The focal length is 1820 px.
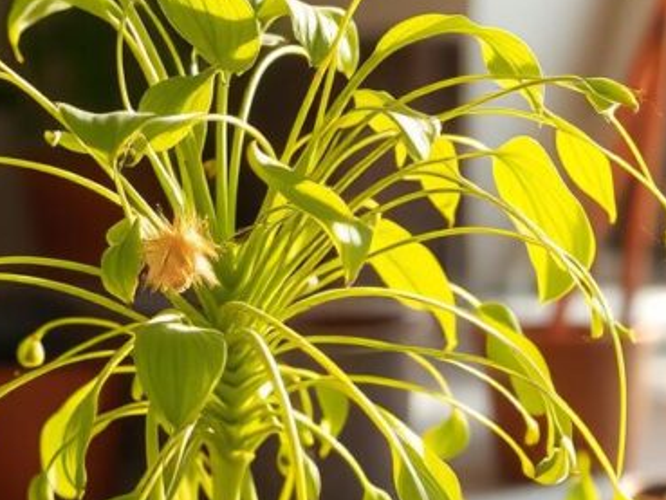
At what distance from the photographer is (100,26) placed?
300cm

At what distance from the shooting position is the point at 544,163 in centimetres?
66

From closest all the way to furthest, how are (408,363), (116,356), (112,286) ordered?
(112,286) < (116,356) < (408,363)

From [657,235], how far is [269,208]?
1.48 m

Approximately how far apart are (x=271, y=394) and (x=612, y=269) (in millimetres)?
1630

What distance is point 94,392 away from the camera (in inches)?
25.5

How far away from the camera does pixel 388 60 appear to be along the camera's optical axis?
1.36 meters

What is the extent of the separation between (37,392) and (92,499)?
120 millimetres

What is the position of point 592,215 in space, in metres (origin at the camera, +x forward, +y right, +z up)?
(1.89, 0.27, 0.04)

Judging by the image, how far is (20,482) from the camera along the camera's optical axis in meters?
1.70

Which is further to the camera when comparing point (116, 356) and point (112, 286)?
point (116, 356)

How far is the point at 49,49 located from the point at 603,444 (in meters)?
1.73

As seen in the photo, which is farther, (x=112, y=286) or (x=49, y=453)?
(x=49, y=453)

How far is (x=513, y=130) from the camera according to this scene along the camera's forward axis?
2530 millimetres

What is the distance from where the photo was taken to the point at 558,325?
5.06ft

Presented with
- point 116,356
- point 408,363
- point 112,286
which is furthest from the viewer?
point 408,363

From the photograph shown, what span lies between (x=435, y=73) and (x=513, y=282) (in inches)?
37.3

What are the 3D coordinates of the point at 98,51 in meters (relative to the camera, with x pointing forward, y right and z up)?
(2.96, -0.37, 0.31)

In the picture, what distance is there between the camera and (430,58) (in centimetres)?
138

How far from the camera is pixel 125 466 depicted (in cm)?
179

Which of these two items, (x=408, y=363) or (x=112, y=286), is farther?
(x=408, y=363)

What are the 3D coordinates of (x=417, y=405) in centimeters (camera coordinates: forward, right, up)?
(170, 8, -15)

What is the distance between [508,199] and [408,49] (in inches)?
26.6
